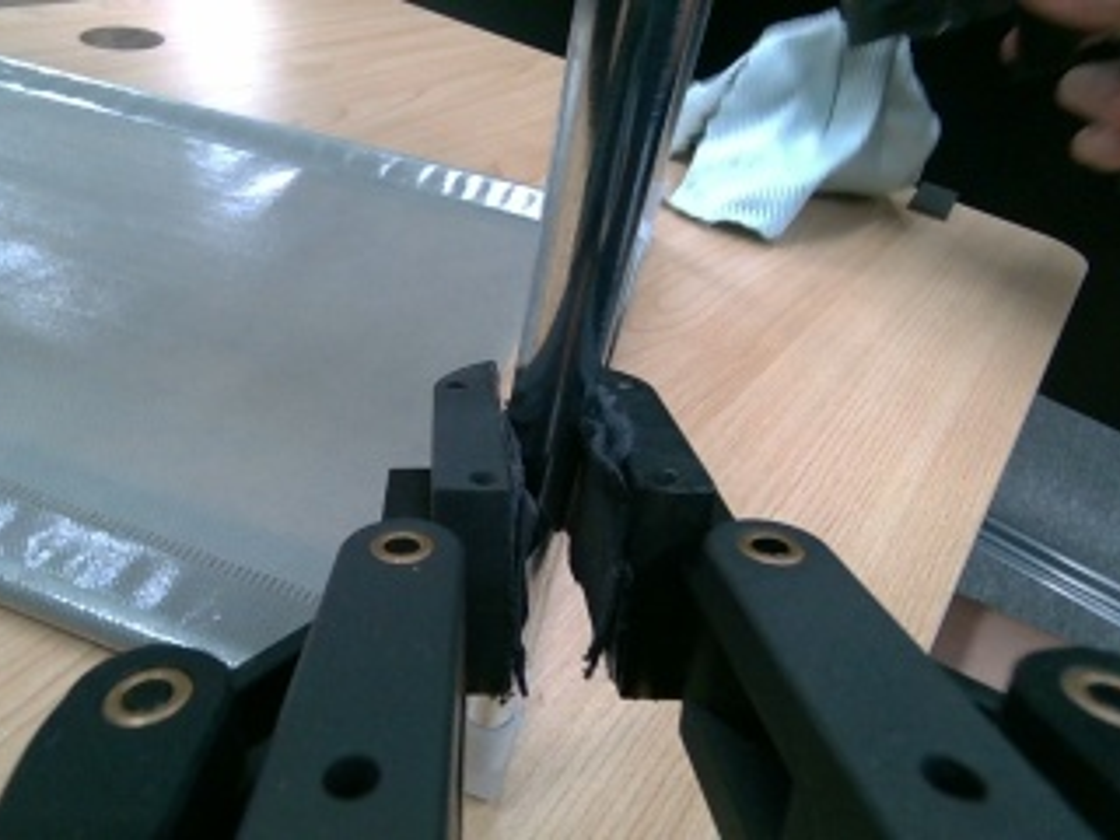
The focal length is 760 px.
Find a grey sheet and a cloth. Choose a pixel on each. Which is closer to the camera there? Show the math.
Grey sheet: pixel (103, 306), depth: about 25.7 cm
Cloth: pixel (813, 120), depth: about 37.3 cm
Comparison: 25.7 < 37.3
Closer: grey sheet
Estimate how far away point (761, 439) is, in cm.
24.6
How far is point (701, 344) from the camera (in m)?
0.286
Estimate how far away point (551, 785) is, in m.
0.153
